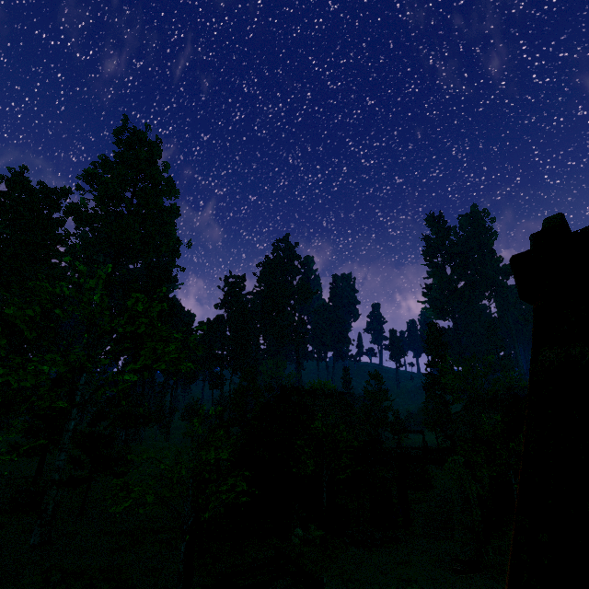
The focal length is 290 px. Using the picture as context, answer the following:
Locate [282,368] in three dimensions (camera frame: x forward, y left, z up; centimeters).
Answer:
(7288, 307, -1833)

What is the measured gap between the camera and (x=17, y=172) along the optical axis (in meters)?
44.5

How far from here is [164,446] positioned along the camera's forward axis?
40594 mm

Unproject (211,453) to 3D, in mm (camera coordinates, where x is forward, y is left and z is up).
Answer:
(8742, 2472, -4713)

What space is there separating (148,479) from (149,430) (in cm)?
4664

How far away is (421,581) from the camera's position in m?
11.0

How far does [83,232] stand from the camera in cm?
6350

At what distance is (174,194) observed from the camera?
5625 centimetres

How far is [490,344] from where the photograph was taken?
77.8m

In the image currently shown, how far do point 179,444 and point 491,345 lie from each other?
256ft

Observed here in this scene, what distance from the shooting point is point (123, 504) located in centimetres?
793

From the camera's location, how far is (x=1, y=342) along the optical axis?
14453 millimetres

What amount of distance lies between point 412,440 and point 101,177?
78820 mm

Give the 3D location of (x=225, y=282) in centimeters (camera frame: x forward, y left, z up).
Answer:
(7500, 1746, 293)

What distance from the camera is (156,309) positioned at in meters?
16.1
